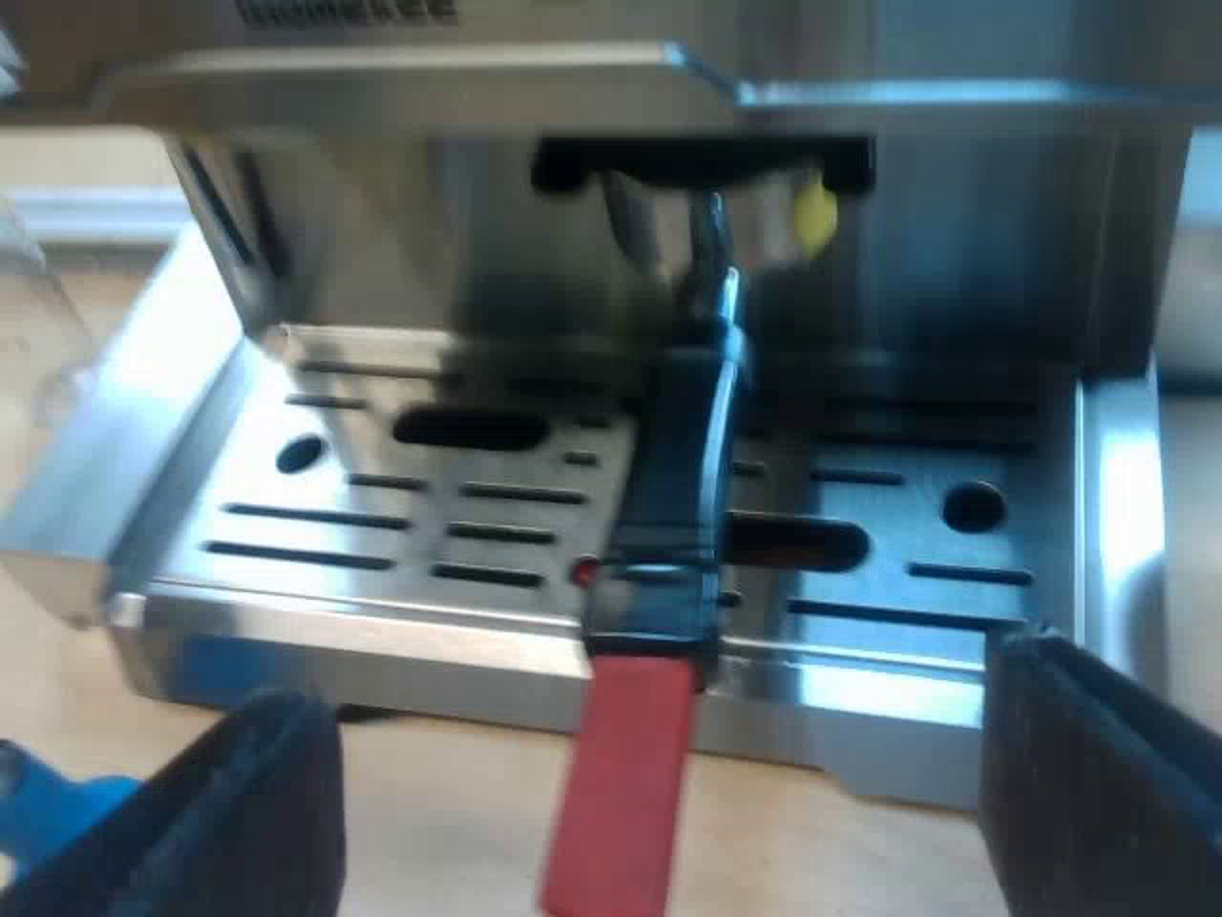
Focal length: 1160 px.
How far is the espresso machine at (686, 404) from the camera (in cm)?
40.4
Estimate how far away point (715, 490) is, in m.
0.237
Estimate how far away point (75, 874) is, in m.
0.073
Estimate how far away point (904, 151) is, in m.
0.322
